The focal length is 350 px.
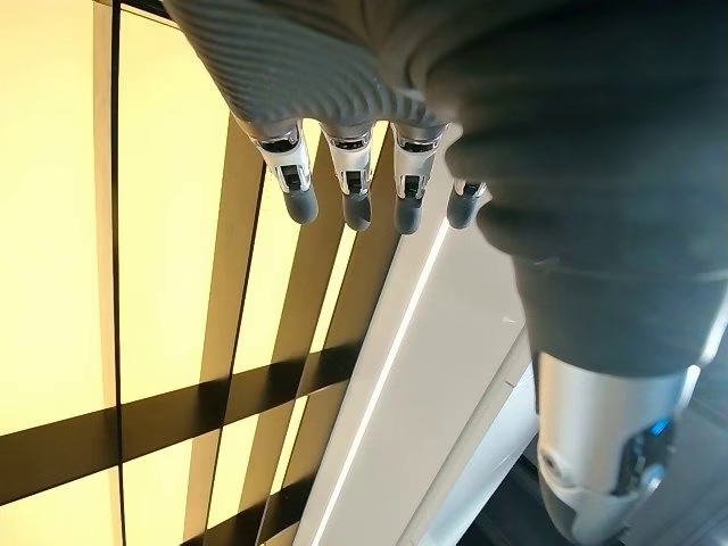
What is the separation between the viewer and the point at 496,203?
0.231ft

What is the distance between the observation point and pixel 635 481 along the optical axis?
8.5 centimetres

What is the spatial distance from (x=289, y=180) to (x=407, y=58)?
3.84 inches

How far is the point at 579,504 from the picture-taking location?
94 millimetres

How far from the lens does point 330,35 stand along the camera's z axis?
0.072 meters

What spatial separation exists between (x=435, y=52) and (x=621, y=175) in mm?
37

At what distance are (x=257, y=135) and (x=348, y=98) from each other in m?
0.043

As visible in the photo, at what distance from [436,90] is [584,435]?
0.082 metres

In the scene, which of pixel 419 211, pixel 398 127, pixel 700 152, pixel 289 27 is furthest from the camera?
pixel 419 211

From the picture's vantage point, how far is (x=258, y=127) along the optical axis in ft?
0.357

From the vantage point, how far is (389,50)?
6.7 cm

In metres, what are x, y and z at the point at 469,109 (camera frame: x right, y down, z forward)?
(0.017, -0.033, 0.063)

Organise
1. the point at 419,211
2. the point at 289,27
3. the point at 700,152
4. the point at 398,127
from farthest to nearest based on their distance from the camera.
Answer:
1. the point at 419,211
2. the point at 398,127
3. the point at 289,27
4. the point at 700,152

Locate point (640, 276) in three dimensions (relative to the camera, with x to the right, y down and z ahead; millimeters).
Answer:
(46, -3, 61)

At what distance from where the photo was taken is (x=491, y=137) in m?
0.062

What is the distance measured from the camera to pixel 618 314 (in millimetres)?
65

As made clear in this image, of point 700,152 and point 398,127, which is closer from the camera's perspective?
point 700,152

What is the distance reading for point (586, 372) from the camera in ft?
0.244

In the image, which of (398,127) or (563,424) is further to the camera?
(398,127)

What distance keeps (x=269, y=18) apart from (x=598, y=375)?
0.098 metres

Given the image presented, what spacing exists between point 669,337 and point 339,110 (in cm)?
9.0

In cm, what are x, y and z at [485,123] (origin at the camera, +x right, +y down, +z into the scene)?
(2.0, -3.0, 6.2)

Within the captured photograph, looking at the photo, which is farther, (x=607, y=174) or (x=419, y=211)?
(x=419, y=211)
